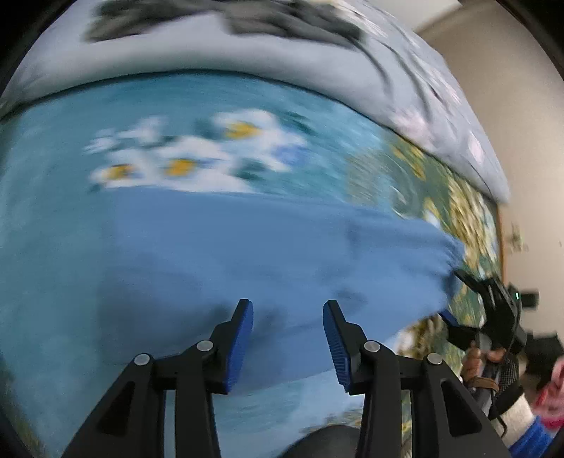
Relative to the camera, the spot at pixel column 439, row 316 sits at a depth of 12.1 in.
From where the picture was taken, the spot at pixel column 197, row 311 is about 6.4 in away.
The spot at pixel column 249, row 385 is farther from the camera than the spot at pixel column 101, row 246 by 1.4 in.
The actual distance between the spot at pixel column 249, row 385 and the spot at pixel column 439, row 316 is close to 13.6 in.
The spot at pixel column 193, row 211 has a depth from the camera of 6.6 in.
Measured point to point, the spot at pixel column 284, row 328 and the spot at pixel column 289, row 306 are 0.8 in apart.
From the lens, the spot at pixel column 289, row 306 is about 7.3 in away.
Straight-line distance, the spot at pixel column 193, row 211 to the spot at pixel column 101, row 246: 3.5 in.
